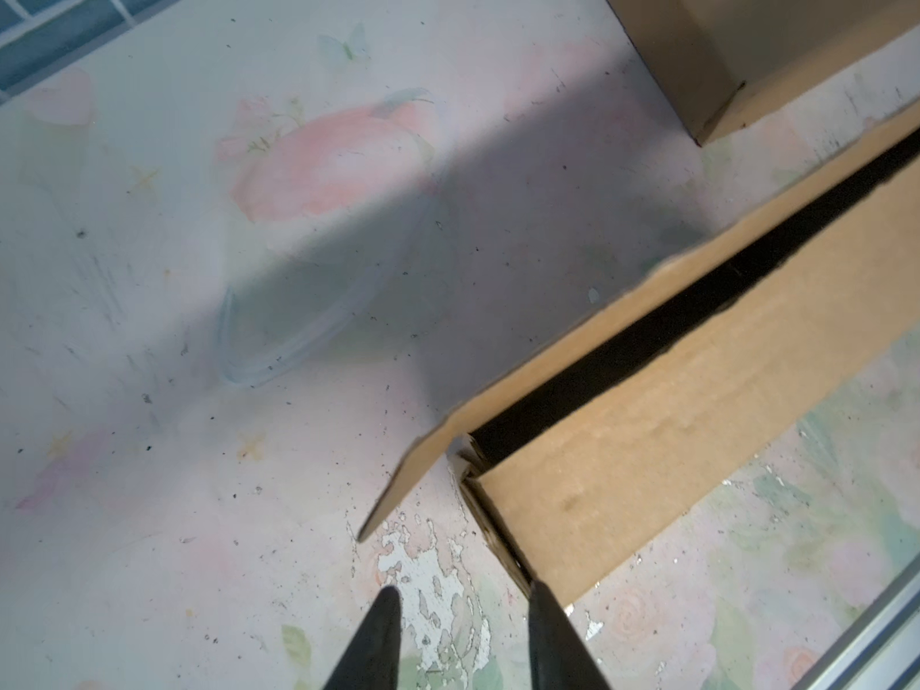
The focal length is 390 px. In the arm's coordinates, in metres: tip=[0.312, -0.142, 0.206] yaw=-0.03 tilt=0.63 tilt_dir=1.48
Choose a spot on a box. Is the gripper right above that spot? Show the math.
Box: at (588, 475)
Spot straight below the gripper: (443, 497)
Gap right in the image ≈ 0.047 m
Gap up in the image ≈ 0.025 m
Image right, in the arm's axes = (cos(yaw), sin(yaw)) = (cos(-0.03), sin(-0.03)) = (1.000, -0.030)
Image up, in the arm's axes = (-sin(yaw), cos(yaw)) = (0.030, 1.000)
Move = gap right × image right + gap up × image up = 0.047 × (1.000, -0.030) + 0.025 × (0.030, 1.000) = (0.048, 0.024) m
Target = tip + move = (0.312, -0.142) + (0.048, 0.024) = (0.360, -0.118) m
Length of the move = √(0.048² + 0.024²) = 0.054 m
Lined up (within 0.02 m)? 0.054 ≥ 0.02, so no
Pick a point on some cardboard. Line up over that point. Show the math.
Cardboard: at (734, 56)
Spot straight below the gripper: (443, 497)
Gap right in the image ≈ 0.214 m
Gap up in the image ≈ 0.305 m
Image right, in the arm's axes = (cos(yaw), sin(yaw)) = (cos(-0.03), sin(-0.03)) = (1.000, -0.030)
Image up, in the arm's axes = (-sin(yaw), cos(yaw)) = (0.030, 1.000)
Move = gap right × image right + gap up × image up = 0.214 × (1.000, -0.030) + 0.305 × (0.030, 1.000) = (0.223, 0.299) m
Target = tip + move = (0.312, -0.142) + (0.223, 0.299) = (0.535, 0.157) m
Length of the move = √(0.223² + 0.299²) = 0.373 m
Already lined up (within 0.02 m)? 0.373 ≥ 0.02, so no
